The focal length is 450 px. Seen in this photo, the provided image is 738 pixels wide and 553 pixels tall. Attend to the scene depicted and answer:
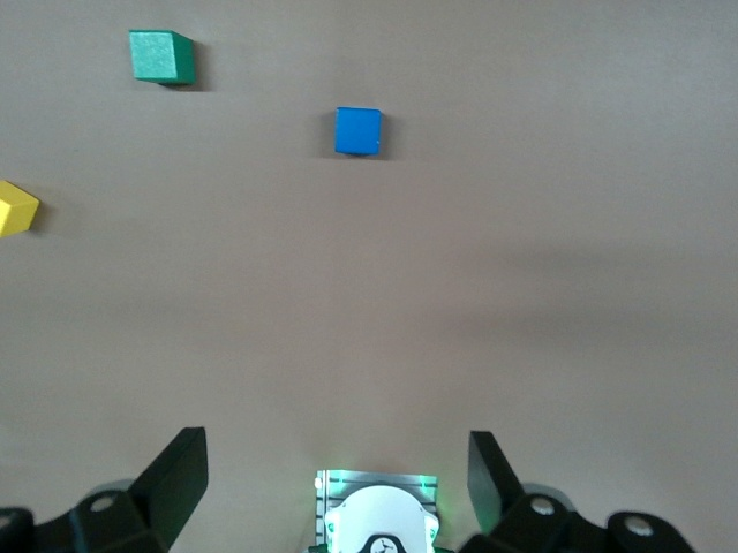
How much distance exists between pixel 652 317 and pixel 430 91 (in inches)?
17.26

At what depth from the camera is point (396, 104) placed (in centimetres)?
54.4

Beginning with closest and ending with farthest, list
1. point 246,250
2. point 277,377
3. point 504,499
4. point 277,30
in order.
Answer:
point 504,499 < point 277,30 < point 246,250 < point 277,377

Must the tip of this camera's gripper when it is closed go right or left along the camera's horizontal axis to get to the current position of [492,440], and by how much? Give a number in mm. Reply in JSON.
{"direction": "right", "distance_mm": 48}

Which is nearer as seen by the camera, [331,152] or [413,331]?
[331,152]

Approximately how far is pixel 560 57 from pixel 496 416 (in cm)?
50.1

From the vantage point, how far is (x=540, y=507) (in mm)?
103

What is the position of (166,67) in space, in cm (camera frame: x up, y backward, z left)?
(23.4, -49.0, 22.7)

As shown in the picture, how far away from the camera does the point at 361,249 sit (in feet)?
1.977

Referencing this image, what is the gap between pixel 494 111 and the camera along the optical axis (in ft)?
1.786

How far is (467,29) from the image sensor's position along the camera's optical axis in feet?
1.695

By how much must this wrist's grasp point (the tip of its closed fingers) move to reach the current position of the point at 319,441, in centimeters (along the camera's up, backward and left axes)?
(-19.9, -53.9, 7.1)

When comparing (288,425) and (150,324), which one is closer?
(150,324)

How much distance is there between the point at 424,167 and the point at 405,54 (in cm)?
13.4

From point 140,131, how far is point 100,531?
57.2 centimetres

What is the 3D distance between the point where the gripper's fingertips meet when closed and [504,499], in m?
0.068

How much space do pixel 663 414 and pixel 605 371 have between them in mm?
123

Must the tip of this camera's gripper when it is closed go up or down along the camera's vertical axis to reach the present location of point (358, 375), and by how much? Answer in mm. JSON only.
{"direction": "down", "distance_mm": 84}

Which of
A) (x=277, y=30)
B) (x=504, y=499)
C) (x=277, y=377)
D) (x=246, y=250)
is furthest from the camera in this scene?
(x=277, y=377)

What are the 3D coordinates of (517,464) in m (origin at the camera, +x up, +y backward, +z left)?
(-0.299, -0.709, -0.232)

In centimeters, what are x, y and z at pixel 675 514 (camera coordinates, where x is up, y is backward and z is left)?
(-39.2, -73.4, -50.3)

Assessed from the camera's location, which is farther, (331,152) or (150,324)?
(150,324)

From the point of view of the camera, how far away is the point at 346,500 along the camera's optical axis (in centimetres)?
71.6

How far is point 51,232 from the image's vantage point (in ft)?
1.980

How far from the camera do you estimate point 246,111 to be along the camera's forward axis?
1.804ft

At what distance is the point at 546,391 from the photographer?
0.665 metres

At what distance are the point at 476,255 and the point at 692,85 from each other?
12.72 inches
